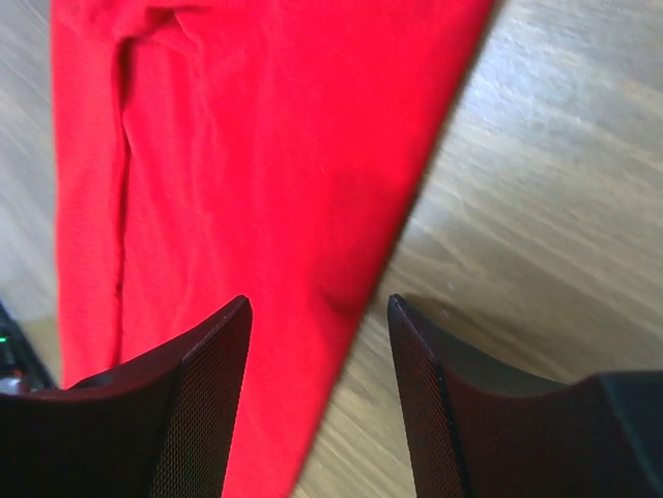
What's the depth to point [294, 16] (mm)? 142 mm
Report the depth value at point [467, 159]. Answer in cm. 12.2 cm
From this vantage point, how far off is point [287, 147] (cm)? 15.8 cm
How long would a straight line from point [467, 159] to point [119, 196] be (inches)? 8.6 in
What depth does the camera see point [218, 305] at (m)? 0.214 m
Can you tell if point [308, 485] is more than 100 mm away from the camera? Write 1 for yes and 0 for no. 1
